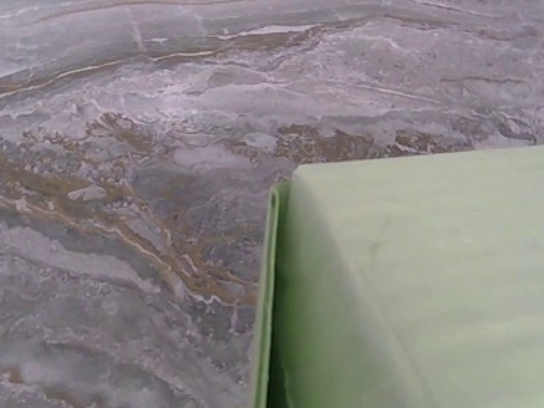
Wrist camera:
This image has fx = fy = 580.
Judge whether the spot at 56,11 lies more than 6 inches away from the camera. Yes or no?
Yes
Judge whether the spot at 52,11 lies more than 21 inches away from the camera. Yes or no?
No
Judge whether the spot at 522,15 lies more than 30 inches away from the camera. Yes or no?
No
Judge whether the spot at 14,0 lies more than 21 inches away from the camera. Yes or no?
No
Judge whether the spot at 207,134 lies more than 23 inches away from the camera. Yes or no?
No
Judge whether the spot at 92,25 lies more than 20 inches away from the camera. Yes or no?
No
